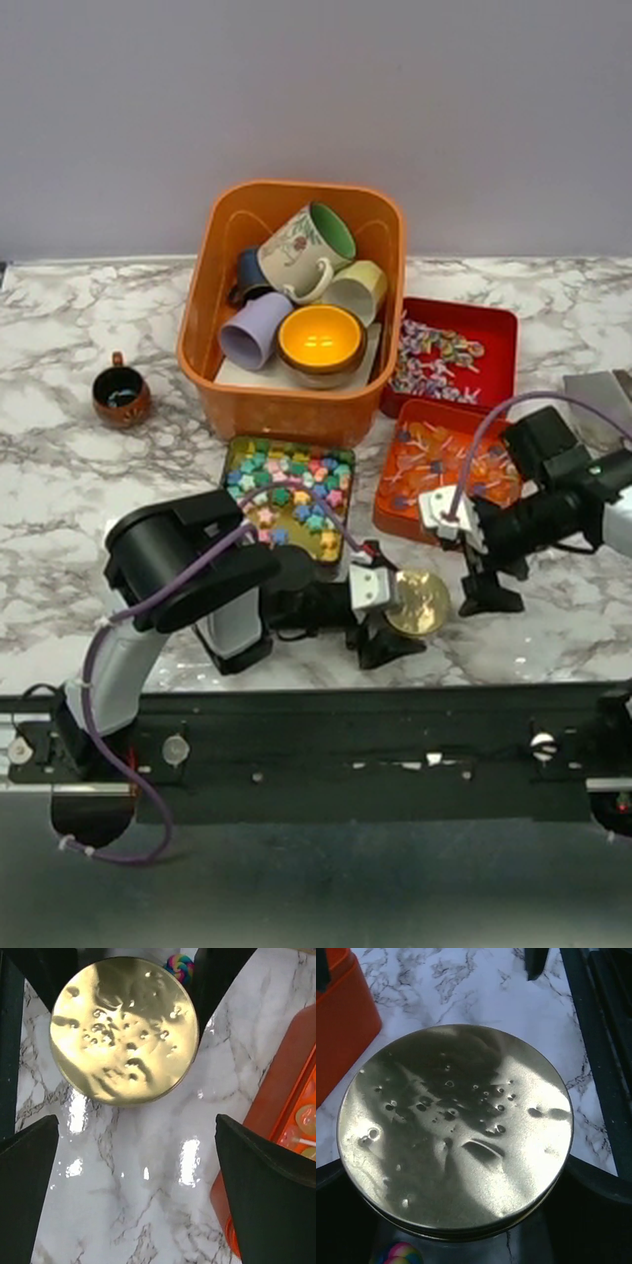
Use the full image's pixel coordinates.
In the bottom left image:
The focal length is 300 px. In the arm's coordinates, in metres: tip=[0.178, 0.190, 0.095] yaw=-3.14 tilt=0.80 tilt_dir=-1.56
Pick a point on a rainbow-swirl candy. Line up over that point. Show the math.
Rainbow-swirl candy: at (180, 966)
Going straight down, the gripper lands at: (141, 1101)
Error right in the picture: about 0.030 m
Error up in the picture: about 0.101 m
Picture right, in the arm's axes = (cos(yaw), sin(yaw)) = (cos(-3.14), sin(-3.14)) = (-1.000, -0.002)
Picture up, in the arm's axes = (-sin(yaw), cos(yaw)) = (0.002, -1.000)
Move = error right * picture right + error up * picture up = 0.030 * (-1.000, -0.002) + 0.101 * (0.002, -1.000) = (-0.030, -0.101) m
Target = tip + move = (0.178, 0.190) + (-0.030, -0.101) = (0.148, 0.089) m
Distance to move = sqrt((-0.030)^2 + (-0.101)^2) = 0.105 m
Lined up before moving (within 0.02 m)? 0.105 >= 0.02, so no
